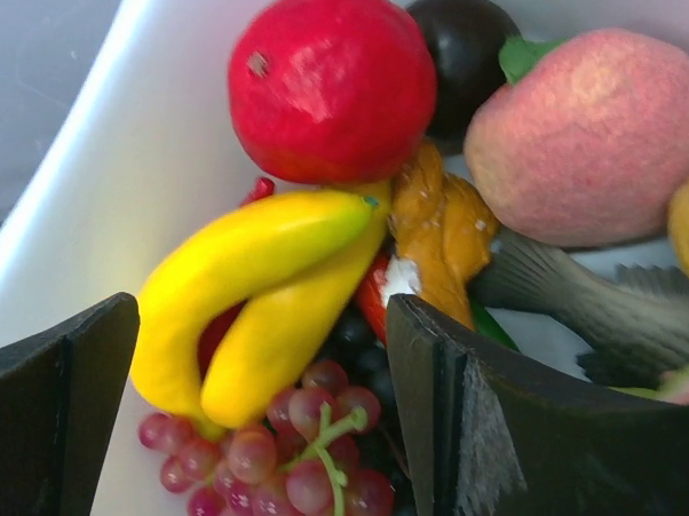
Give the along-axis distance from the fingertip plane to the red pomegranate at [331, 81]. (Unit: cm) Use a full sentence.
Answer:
The approach depth from the fingertips to the red pomegranate at [331, 81] is about 5.1 cm.
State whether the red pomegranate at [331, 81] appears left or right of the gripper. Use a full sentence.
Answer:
To center on the red pomegranate at [331, 81], the arm must translate right.
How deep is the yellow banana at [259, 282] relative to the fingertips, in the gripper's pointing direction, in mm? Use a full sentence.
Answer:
The along-axis distance from the fingertips to the yellow banana at [259, 282] works out to 31 mm.
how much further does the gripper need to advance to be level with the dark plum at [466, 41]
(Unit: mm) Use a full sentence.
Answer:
Depth-wise, along the approach, the dark plum at [466, 41] lies in front of the fingers by 95 mm.
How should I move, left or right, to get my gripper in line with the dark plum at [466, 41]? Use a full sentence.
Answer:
Relative to the end effector, the dark plum at [466, 41] falls on the right.
